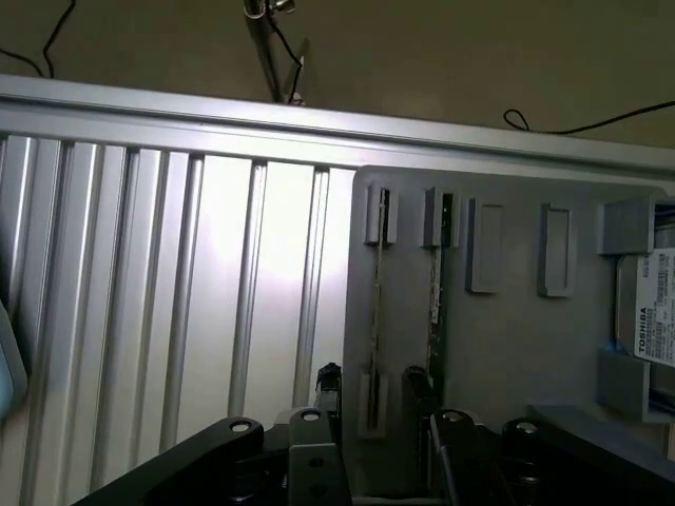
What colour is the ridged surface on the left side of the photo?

The ridged surface is silver.

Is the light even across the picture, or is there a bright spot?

There's a bright glare spot

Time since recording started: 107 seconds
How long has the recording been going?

It has been going for 107 seconds.

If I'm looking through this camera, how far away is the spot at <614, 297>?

roughly 26.0 centimetres

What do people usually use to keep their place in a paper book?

A bookmark

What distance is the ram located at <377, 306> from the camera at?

roughly 24.8 centimetres

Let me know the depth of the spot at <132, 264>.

roughly 25.5 centimetres

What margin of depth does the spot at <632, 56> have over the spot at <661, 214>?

roughly 92.0 centimetres

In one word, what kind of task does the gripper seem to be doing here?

Grasping

